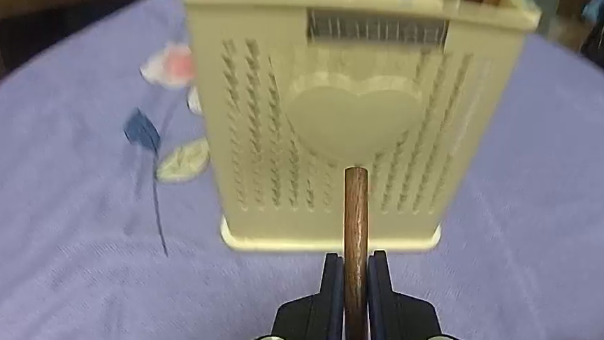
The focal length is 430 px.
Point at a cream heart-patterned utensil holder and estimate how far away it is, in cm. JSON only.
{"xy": [337, 64], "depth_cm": 16.2}
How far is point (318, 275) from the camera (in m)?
0.235
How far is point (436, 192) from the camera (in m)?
0.226
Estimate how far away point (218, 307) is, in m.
0.211
